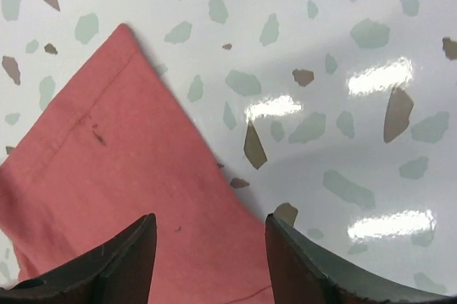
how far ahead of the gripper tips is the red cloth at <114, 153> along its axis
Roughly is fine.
7cm.
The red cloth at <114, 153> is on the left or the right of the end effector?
Left.
